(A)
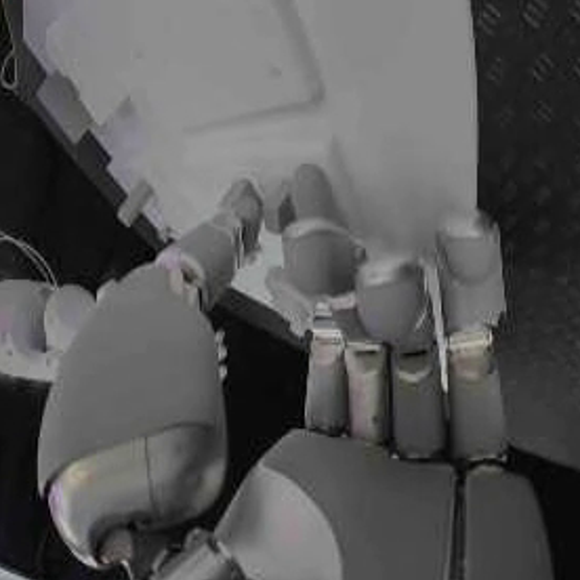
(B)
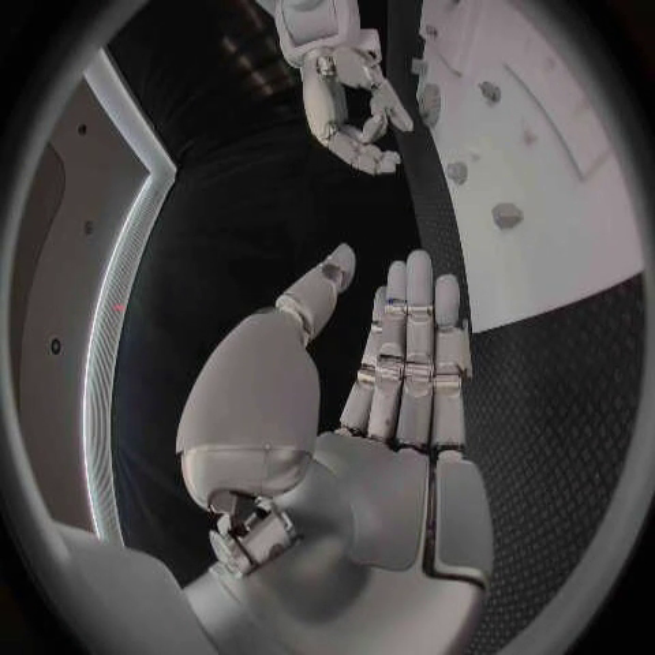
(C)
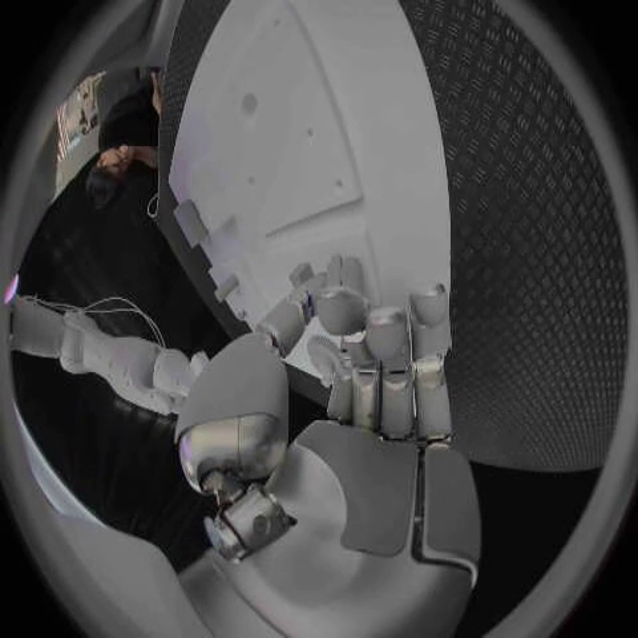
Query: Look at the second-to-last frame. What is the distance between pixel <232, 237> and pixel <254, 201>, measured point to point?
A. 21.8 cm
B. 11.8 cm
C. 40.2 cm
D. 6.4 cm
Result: A
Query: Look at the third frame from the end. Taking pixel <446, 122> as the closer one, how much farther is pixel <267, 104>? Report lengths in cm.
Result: 2.4 cm
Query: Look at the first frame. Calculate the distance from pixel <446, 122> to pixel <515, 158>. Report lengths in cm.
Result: 2.5 cm
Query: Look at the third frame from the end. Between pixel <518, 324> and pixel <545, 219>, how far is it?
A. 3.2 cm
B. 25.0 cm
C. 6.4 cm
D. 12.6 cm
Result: C
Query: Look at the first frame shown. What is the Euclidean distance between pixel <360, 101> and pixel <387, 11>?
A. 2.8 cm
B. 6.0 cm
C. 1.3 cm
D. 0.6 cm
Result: A
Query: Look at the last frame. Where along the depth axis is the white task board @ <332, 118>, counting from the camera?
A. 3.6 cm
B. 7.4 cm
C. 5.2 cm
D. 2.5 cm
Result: B
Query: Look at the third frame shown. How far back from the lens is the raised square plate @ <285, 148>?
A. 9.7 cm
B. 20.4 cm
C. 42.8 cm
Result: A
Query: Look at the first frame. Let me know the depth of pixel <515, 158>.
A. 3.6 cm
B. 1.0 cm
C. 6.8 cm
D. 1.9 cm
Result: C
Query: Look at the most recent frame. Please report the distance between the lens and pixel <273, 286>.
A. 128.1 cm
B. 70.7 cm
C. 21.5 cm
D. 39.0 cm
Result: C
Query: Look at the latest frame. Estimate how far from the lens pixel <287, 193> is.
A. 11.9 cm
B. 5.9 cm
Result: A
